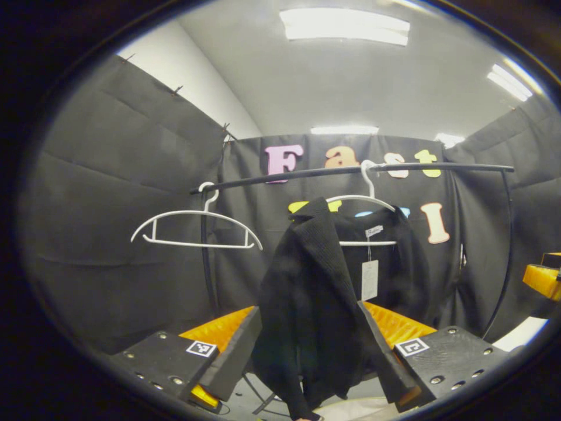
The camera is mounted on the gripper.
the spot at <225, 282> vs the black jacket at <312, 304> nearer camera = the black jacket at <312, 304>
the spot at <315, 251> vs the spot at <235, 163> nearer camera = the spot at <315, 251>
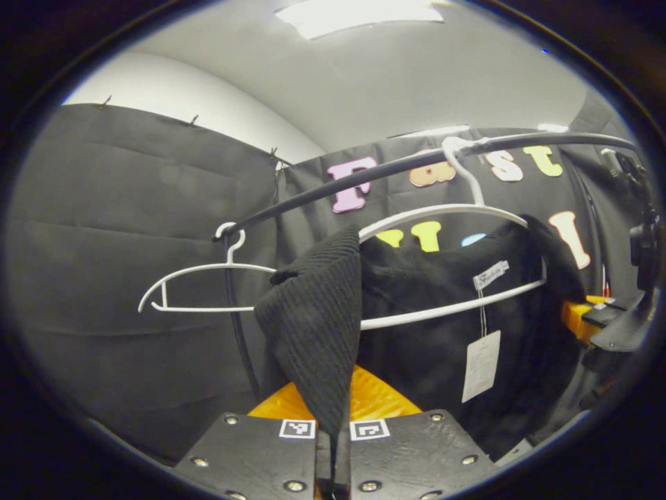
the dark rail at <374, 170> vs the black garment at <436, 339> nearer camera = the black garment
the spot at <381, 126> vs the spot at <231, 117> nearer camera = the spot at <231, 117>
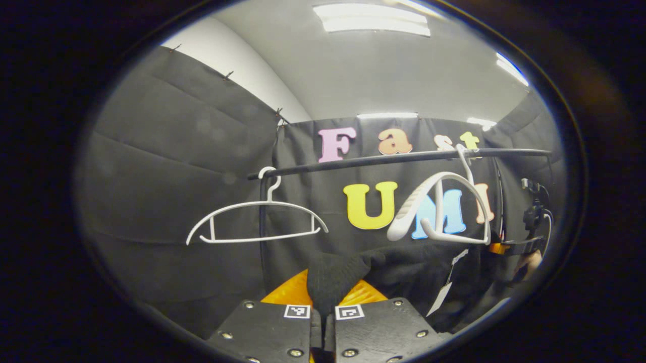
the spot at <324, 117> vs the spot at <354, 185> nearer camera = the spot at <354, 185>
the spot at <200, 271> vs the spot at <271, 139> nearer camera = the spot at <200, 271>
